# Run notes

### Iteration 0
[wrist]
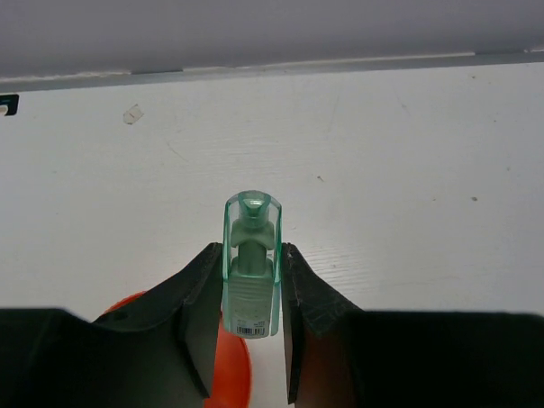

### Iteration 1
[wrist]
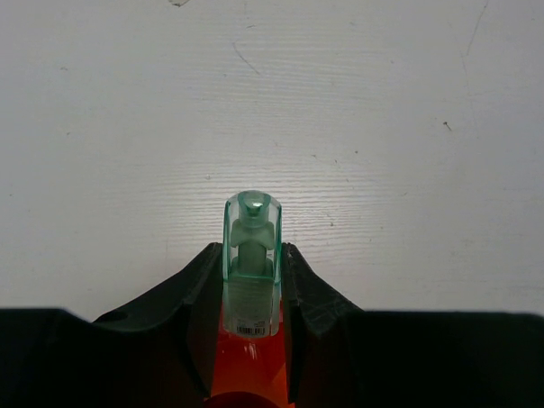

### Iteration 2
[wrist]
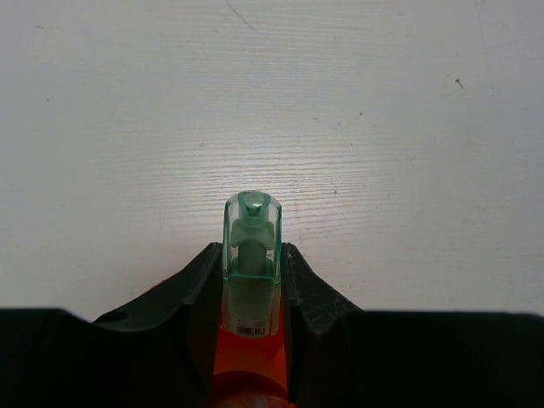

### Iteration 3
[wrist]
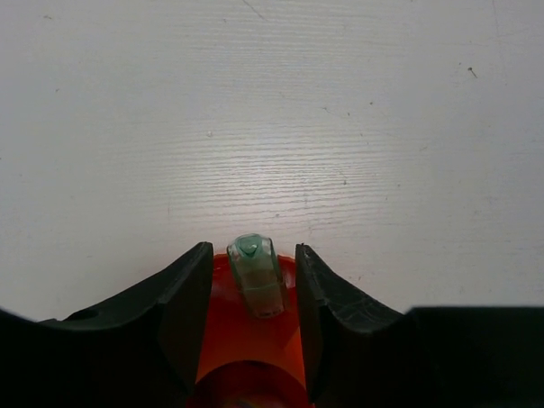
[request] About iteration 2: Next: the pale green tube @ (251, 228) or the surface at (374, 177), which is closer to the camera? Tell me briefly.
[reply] Should be the pale green tube @ (251, 228).
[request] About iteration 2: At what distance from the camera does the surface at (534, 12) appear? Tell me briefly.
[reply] It's about 30.8 centimeters away.
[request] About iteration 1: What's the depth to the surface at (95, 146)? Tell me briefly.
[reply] 29.0 centimeters from the camera.
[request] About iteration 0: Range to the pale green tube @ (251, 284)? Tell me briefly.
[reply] I'd say 14.5 centimeters.
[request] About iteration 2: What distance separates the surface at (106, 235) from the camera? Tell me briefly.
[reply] Its depth is about 26.1 centimeters.
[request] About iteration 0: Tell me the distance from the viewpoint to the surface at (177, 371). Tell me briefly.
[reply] Maybe 6.9 centimeters.
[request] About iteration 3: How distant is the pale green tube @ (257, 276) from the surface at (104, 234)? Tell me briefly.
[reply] 16.7 centimeters or so.
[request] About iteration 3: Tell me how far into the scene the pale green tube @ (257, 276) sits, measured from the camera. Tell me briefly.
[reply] Looks like 14.4 centimeters.
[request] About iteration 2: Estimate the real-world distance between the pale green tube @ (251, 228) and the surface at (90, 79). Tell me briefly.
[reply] Looks like 21.6 centimeters.
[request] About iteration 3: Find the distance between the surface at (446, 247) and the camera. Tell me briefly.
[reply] 28.0 centimeters.
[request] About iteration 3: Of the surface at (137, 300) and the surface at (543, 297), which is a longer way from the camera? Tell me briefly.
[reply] The surface at (543, 297) is the more distant one.
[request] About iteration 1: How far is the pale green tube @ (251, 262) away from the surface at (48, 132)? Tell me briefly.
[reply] 24.4 centimeters or so.
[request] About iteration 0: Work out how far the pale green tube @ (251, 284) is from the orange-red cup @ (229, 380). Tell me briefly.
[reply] 18.8 centimeters or so.
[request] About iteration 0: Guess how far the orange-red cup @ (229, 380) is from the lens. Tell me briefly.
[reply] 29.1 centimeters.
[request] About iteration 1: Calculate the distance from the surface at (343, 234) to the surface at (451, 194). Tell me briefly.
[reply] I'd say 10.4 centimeters.
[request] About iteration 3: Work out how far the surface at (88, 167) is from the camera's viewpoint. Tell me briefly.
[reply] I'd estimate 26.4 centimeters.
